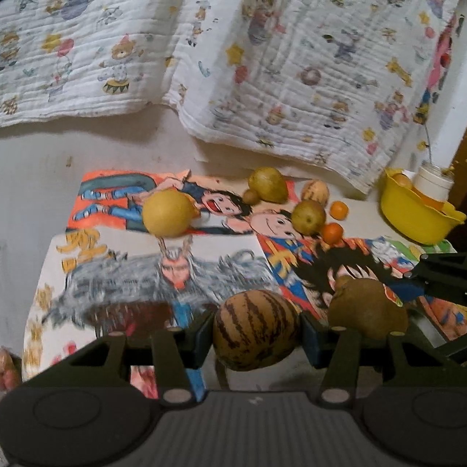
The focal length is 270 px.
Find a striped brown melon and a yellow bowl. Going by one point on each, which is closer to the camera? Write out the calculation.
Striped brown melon: pixel (256, 326), depth ≈ 13.5 cm
Yellow bowl: pixel (426, 225), depth ≈ 45.8 cm
Compare the depths: 13.5 < 45.8
Closer to the camera: striped brown melon
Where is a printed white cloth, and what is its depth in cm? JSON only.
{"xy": [321, 82], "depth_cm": 36.5}
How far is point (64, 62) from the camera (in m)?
0.222
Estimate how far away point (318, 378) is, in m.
0.216
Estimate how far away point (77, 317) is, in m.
0.181
